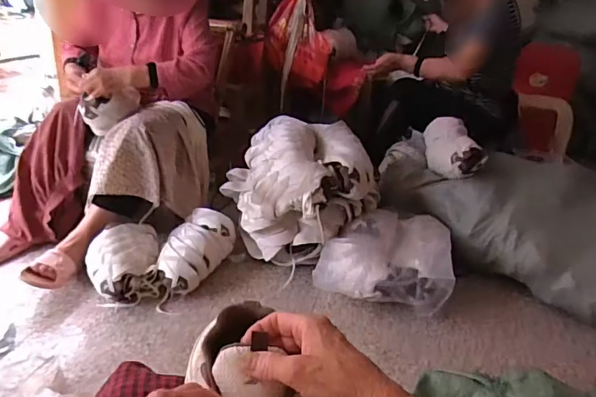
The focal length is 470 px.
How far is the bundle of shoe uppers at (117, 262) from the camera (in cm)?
126.8
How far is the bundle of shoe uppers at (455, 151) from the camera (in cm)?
153.2
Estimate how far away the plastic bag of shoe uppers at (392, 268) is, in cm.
134.1
